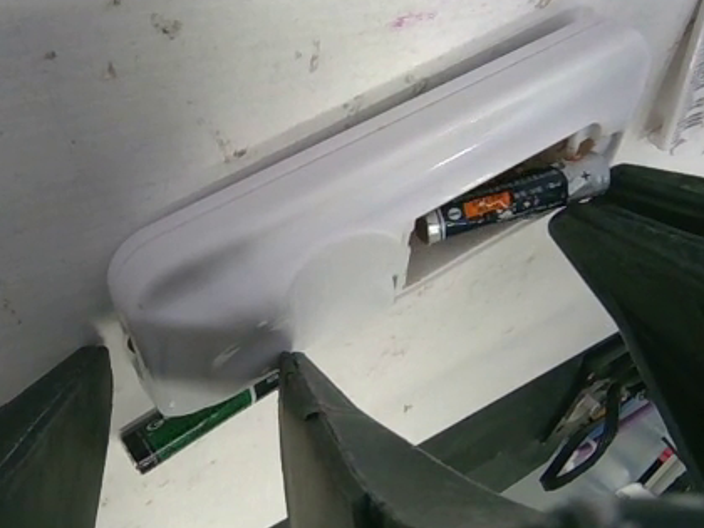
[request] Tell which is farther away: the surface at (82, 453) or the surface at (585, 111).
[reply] The surface at (585, 111) sits farther back.
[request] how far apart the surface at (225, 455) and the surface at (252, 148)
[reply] They're about 10.7 cm apart.
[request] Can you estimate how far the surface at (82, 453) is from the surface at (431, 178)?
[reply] About 8.3 cm, straight-line.
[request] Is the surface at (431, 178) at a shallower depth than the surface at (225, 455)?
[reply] Yes
